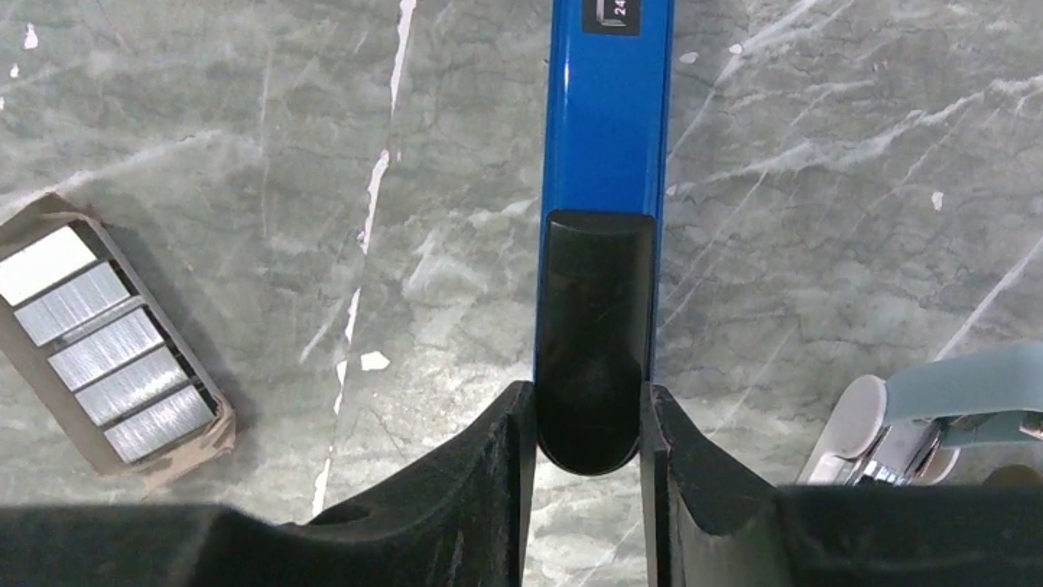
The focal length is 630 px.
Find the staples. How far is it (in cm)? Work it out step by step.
Location: (107, 346)
Edge pixels: (4, 224), (185, 471)
Size in pixels = √((185 - 4)² + (471 - 224)²) = 306 px
Physical size ≈ 8.6 cm
Depth = focal length × physical size / size in pixels = 630 × 8.6 / 306 = 17.7 cm
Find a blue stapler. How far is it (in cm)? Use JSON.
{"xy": [607, 122], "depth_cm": 13.8}
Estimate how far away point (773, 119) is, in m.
0.18
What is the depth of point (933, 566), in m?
0.03
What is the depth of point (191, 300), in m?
0.19
